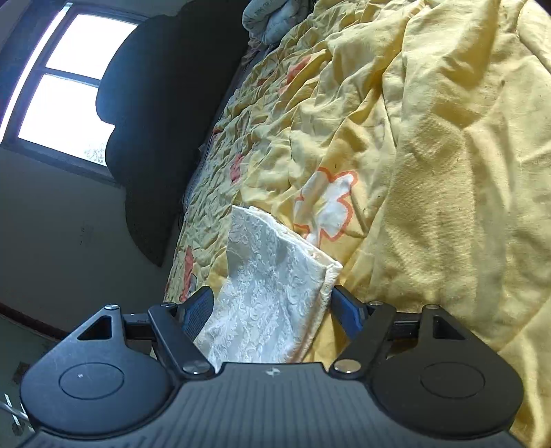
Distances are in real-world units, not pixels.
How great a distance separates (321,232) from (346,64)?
15.1 cm

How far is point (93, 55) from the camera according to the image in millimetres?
1099

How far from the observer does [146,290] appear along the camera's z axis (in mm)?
1541

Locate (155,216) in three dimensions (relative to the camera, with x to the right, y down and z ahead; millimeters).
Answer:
(-698, -77, 1436)

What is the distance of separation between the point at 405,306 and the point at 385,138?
0.100 m

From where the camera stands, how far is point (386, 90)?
152 millimetres

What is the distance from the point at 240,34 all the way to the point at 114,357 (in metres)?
1.892

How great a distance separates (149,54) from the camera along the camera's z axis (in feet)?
3.890

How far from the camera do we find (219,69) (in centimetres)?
137.7

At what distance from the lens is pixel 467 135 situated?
3.64 inches

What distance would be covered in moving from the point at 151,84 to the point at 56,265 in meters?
1.322

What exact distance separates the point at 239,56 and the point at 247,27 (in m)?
0.846

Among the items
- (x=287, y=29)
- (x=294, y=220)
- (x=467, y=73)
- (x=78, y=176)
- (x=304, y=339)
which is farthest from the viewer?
(x=78, y=176)

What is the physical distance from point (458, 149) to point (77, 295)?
76.89 inches

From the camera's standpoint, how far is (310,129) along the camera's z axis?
9.04 inches

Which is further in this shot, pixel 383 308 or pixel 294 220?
pixel 294 220

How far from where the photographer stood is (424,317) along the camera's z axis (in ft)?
0.250

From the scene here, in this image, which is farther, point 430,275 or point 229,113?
point 229,113

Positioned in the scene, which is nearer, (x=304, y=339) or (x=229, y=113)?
(x=304, y=339)

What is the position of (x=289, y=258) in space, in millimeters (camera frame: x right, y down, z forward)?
(11, 18, 160)

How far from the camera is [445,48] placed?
91 mm

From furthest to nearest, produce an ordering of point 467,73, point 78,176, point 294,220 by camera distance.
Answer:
point 78,176 > point 294,220 > point 467,73

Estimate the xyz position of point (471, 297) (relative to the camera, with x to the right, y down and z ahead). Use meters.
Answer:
(0.082, 0.028, 0.080)
